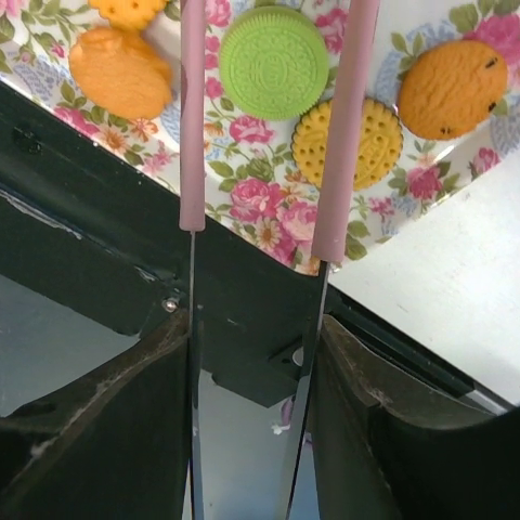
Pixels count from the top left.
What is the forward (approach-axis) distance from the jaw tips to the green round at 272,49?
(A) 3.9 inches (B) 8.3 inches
A

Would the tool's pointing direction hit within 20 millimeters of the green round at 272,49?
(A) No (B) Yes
A

